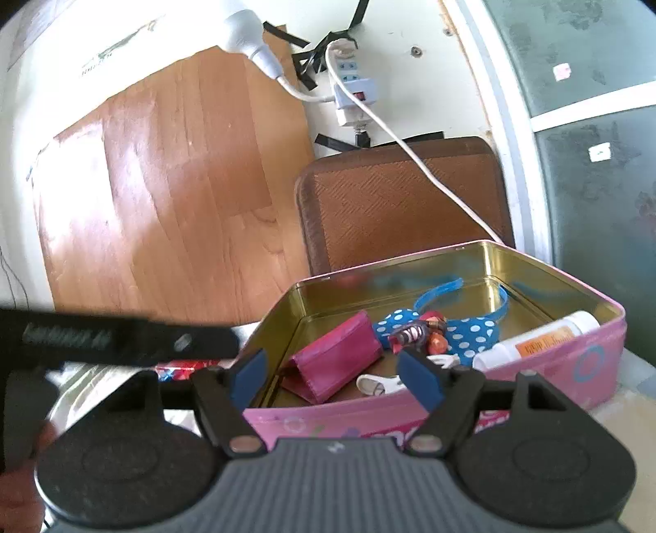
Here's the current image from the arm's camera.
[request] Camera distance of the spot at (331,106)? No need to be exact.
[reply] 46 centimeters
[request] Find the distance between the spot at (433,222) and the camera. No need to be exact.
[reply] 49 centimeters
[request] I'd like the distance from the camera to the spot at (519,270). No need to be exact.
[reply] 33 centimeters
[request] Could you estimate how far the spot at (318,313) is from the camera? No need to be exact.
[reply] 47 centimeters
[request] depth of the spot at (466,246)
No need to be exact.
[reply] 43 centimeters
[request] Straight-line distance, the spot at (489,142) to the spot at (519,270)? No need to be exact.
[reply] 29 centimeters
